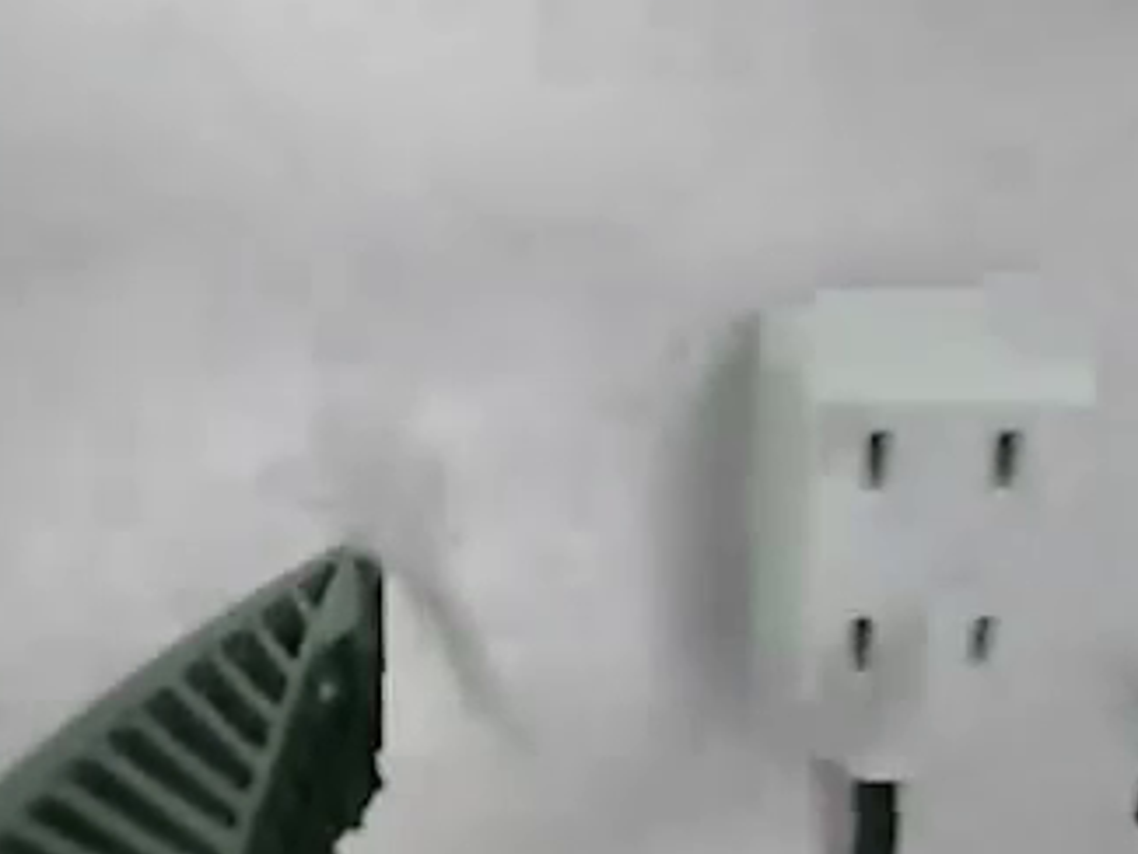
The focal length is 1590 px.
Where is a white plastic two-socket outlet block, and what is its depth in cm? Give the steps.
Pixel: (919, 428)
Edge pixels: (751, 533), (1038, 533)
Size in the image = 1038 - 751 = 287 px
True size: about 2.9 cm
Depth = focal length * true size / size in the image = 1590 * 2.9 / 287 = 16.1 cm
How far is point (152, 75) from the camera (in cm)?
14.7
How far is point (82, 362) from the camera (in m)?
0.16
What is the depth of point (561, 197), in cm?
15.1
